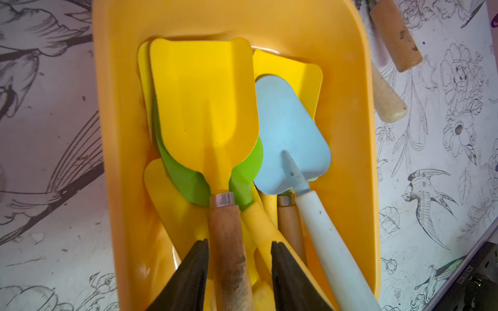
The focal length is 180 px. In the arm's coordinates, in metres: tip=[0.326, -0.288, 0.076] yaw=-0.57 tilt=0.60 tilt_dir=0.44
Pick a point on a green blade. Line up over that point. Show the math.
Green blade: at (188, 177)
Where the gripper would land: (236, 244)
Gap right in the picture ≈ -0.026 m
Gap up in the picture ≈ 0.035 m
Picture right, in the arm's axes = (cos(yaw), sin(yaw)) = (cos(-0.57), sin(-0.57)) = (0.842, -0.540)
Picture up, in the arm's axes = (-sin(yaw), cos(yaw)) = (0.540, 0.842)
Move = gap right · picture right + gap up · picture up = -0.026 · (0.842, -0.540) + 0.035 · (0.540, 0.842) = (-0.003, 0.044) m
Goal = tip + move = (0.326, -0.288) + (-0.003, 0.044) = (0.323, -0.244) m
Distance to move = √((-0.003)² + 0.044²) = 0.044 m
Lined up before the move (within 0.02 m)? 0.044 ≥ 0.02, so no
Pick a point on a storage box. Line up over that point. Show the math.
Storage box: at (121, 135)
Where the gripper would land: (236, 244)
Gap right in the picture ≈ -0.058 m
Gap up in the picture ≈ 0.057 m
Picture right, in the arm's axes = (cos(yaw), sin(yaw)) = (cos(-0.57), sin(-0.57)) = (0.842, -0.540)
Picture up, in the arm's axes = (-sin(yaw), cos(yaw)) = (0.540, 0.842)
Move = gap right · picture right + gap up · picture up = -0.058 · (0.842, -0.540) + 0.057 · (0.540, 0.842) = (-0.018, 0.079) m
Goal = tip + move = (0.326, -0.288) + (-0.018, 0.079) = (0.308, -0.209) m
Distance to move = √((-0.018)² + 0.079²) = 0.081 m
Lined up before the move (within 0.02 m)? 0.081 ≥ 0.02, so no
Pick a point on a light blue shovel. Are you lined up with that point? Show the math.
Light blue shovel: at (291, 135)
Where the gripper would land: (236, 244)
Gap right in the picture ≈ 0.056 m
Gap up in the picture ≈ 0.065 m
Picture right, in the arm's axes = (cos(yaw), sin(yaw)) = (cos(-0.57), sin(-0.57)) = (0.842, -0.540)
Picture up, in the arm's axes = (-sin(yaw), cos(yaw)) = (0.540, 0.842)
Move = gap right · picture right + gap up · picture up = 0.056 · (0.842, -0.540) + 0.065 · (0.540, 0.842) = (0.082, 0.024) m
Goal = tip + move = (0.326, -0.288) + (0.082, 0.024) = (0.408, -0.264) m
Distance to move = √(0.082² + 0.024²) = 0.085 m
Lined up (within 0.02 m)? 0.085 ≥ 0.02, so no
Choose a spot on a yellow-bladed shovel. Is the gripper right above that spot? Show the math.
Yellow-bladed shovel: at (205, 107)
Where the gripper would land: (236, 244)
Gap right in the picture ≈ -0.015 m
Gap up in the picture ≈ 0.081 m
Picture right, in the arm's axes = (cos(yaw), sin(yaw)) = (cos(-0.57), sin(-0.57)) = (0.842, -0.540)
Picture up, in the arm's axes = (-sin(yaw), cos(yaw)) = (0.540, 0.842)
Move = gap right · picture right + gap up · picture up = -0.015 · (0.842, -0.540) + 0.081 · (0.540, 0.842) = (0.031, 0.076) m
Goal = tip + move = (0.326, -0.288) + (0.031, 0.076) = (0.357, -0.212) m
Distance to move = √(0.031² + 0.076²) = 0.082 m
Lined up (within 0.02 m)? 0.082 ≥ 0.02, so no
